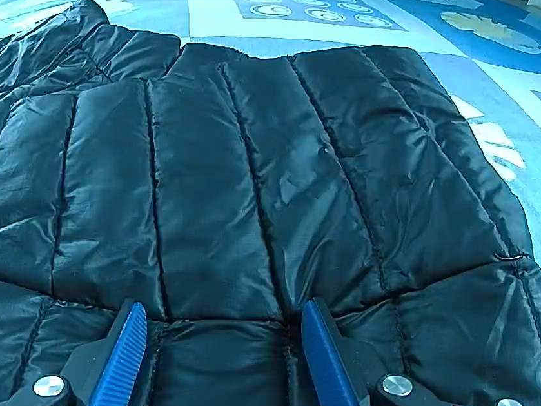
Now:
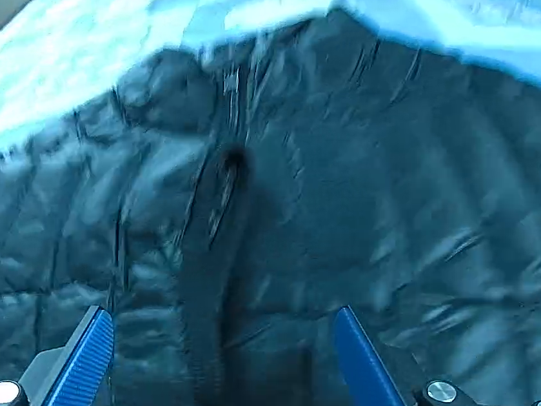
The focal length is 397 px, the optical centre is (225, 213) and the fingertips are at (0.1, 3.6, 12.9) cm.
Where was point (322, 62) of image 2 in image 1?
[41, 48]
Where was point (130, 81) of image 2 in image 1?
out of view
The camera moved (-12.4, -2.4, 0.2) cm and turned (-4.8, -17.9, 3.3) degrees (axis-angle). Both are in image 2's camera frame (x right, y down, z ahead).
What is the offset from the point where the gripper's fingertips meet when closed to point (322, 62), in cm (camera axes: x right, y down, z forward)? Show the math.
Match in image 1: (41, 48)
Lens distortion: too large to triangulate
Depth ≈ 24.8 cm
Right of the camera ≈ 6.5 cm
Down from the camera ≈ -10.1 cm
Offset = (right, down, depth) - fingertips = (6.5, -10.1, 24.8) - (0.1, 3.6, 12.9) = (6.4, -13.7, 11.9) cm
Would the fingertips close on that exact spot? no
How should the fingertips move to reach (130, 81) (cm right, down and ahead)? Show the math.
Match in image 1: out of view, so can't triangulate
Depth ≈ 28.9 cm
Right of the camera ≈ -7.3 cm
Down from the camera ≈ -10.2 cm
Offset = (right, down, depth) - fingertips = (-7.3, -10.2, 28.9) - (0.1, 3.6, 12.9) = (-7.4, -13.8, 16.0) cm
Would the fingertips close on that exact spot? no
